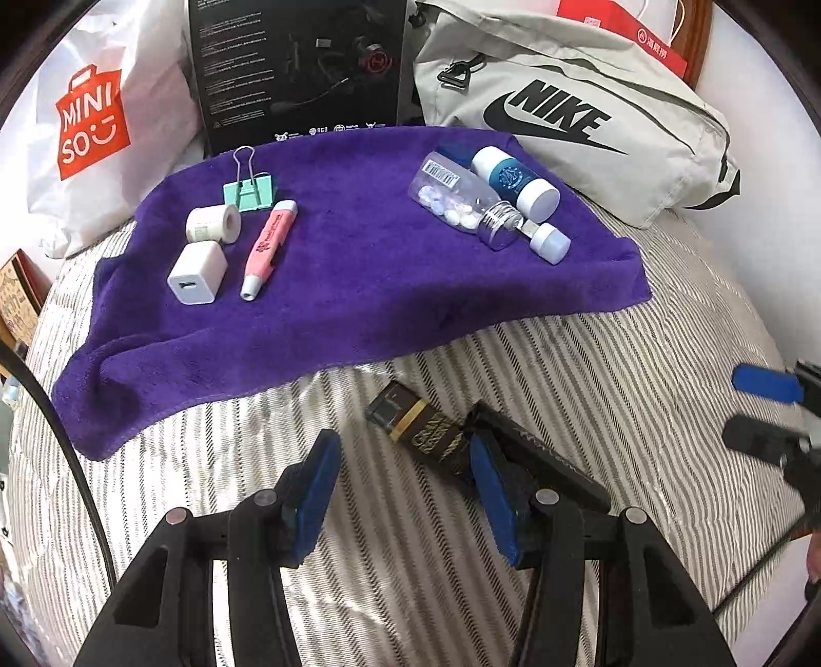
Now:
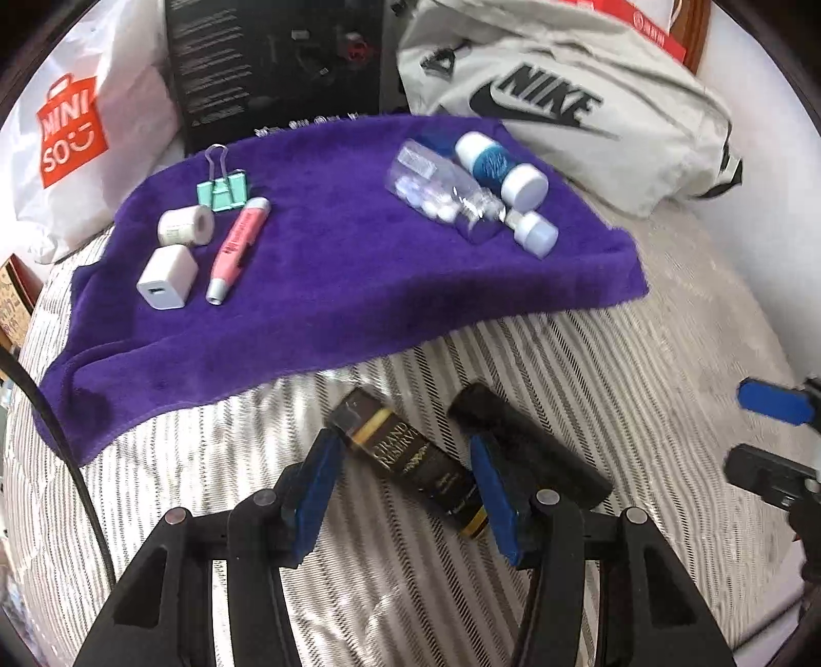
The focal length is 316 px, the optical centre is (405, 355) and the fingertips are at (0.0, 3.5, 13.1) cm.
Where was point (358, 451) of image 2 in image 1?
[398, 440]
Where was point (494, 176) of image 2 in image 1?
[510, 188]
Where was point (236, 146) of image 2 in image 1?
[261, 149]
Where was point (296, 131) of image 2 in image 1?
[316, 138]
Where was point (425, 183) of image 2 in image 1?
[447, 193]
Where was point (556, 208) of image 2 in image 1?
[567, 218]
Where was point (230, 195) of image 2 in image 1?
[257, 196]
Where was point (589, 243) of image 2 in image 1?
[598, 251]
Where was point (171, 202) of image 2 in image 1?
[194, 201]
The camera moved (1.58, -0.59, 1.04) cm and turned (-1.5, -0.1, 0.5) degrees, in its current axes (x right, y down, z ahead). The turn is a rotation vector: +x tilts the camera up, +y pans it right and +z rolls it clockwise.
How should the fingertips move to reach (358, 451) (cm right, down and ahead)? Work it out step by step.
Same point in image 1: (398, 440)
Lens distortion: small
Corrected for the turn = (398, 440) rotated by (1.5, 0.1, -0.5) degrees = (399, 431)
Shift in x = 399 − 358 = 41 px
Pixels from centre = 399 − 405 = -6 px
Depth = (focal length × move right − pixels from centre × move ahead) ÷ shift = (316 × 1.58 − (-6) × 1.04) ÷ 41 = (499.28 − (-6.24)) ÷ 41 = 505.52 ÷ 41 = 12.3 cm
Right of the camera ≈ -1.9 cm
Down from the camera ≈ 3.9 cm
Offset = (right, down, depth) − fingertips = (-1.9, 3.9, 12.3) − (0.0, 3.5, 13.1) = (-1.9, 0.4, -0.8) cm
Would the fingertips close on that exact spot? yes
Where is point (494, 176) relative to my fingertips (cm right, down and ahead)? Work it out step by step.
Same point in image 1: (510, 188)
Lens distortion: too large to triangulate
Depth by eye ≈ 19.1 cm
Right of the camera ≈ 6.3 cm
Down from the camera ≈ -12.7 cm
Offset = (right, down, depth) − fingertips = (6.3, -12.7, 19.1) − (0.0, 3.5, 13.1) = (6.3, -16.2, 6.0) cm
Would the fingertips close on that exact spot? no
